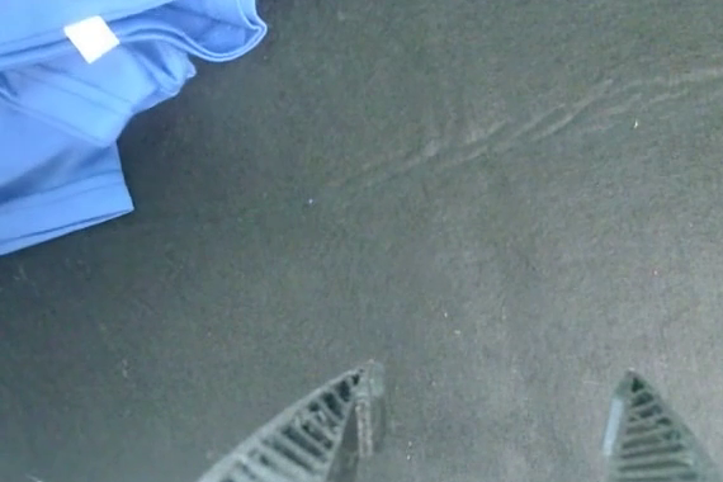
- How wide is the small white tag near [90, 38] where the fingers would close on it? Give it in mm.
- 14 mm
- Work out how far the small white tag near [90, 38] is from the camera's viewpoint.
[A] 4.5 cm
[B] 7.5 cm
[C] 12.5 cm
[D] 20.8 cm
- [D] 20.8 cm
